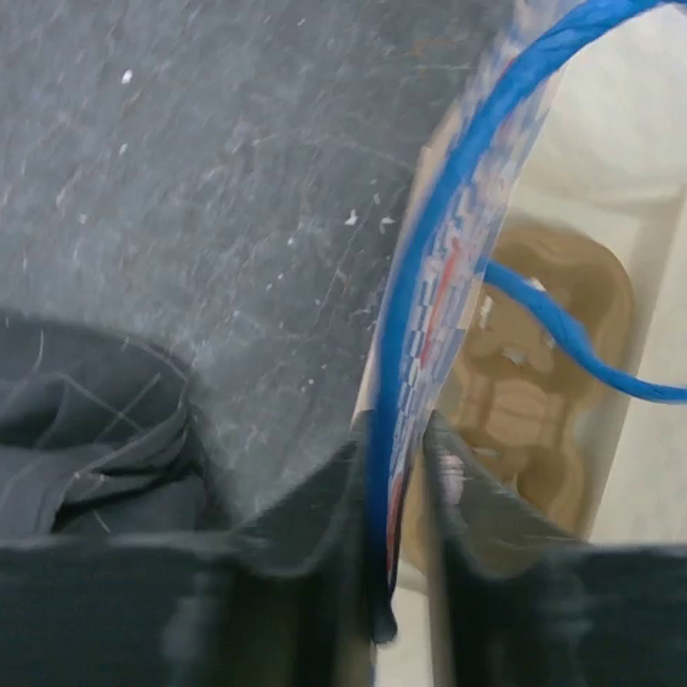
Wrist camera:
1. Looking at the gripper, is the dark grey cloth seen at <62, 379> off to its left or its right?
Easy: left.
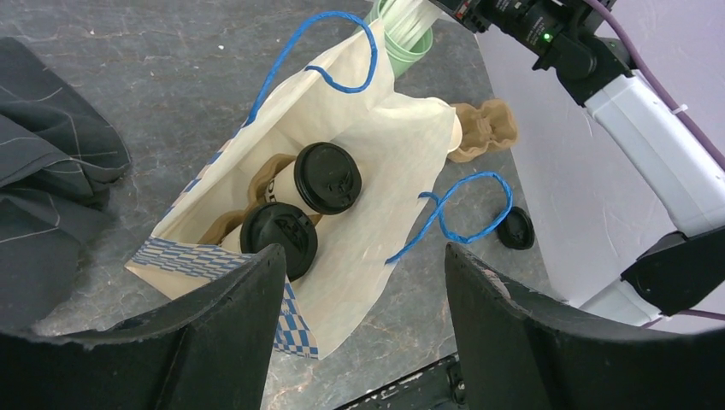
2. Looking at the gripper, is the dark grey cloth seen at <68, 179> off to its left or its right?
Easy: left.
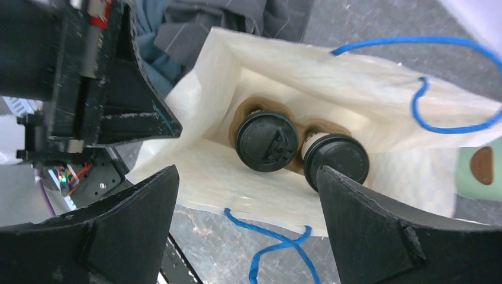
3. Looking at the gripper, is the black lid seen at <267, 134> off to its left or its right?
Easy: right.
